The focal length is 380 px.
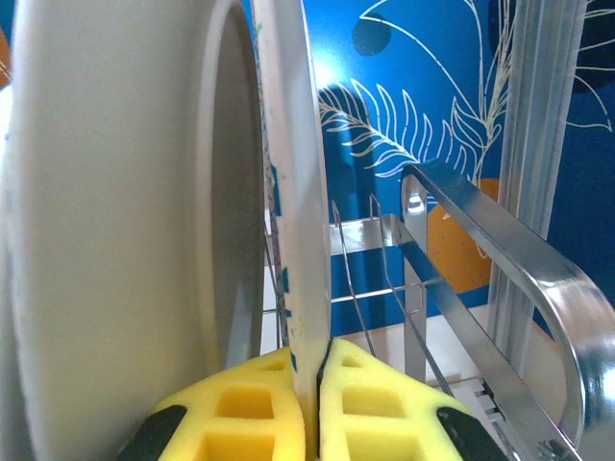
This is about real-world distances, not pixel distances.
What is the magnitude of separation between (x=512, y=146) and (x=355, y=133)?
6.62 inches

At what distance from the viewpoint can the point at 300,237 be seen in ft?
0.210

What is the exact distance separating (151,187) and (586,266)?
0.438m

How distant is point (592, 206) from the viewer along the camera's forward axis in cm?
34.9

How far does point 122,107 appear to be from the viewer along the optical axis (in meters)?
0.057

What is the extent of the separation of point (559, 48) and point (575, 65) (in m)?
0.021

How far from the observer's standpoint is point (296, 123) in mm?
62

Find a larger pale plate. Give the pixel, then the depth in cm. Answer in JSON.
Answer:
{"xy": [115, 220], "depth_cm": 5.6}

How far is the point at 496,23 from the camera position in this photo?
34.8 centimetres

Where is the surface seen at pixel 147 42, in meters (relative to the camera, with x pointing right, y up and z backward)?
(-0.026, 0.031, -0.061)

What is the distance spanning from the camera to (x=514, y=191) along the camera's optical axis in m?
0.412

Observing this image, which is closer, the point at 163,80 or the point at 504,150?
the point at 163,80

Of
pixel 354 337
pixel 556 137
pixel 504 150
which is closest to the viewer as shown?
pixel 556 137

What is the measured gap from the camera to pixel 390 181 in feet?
1.349

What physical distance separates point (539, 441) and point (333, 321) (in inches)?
13.88

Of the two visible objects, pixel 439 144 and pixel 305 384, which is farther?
pixel 439 144

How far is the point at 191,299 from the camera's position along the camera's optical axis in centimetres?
7.6

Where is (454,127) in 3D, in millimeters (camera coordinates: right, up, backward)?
(154, 107, -390)
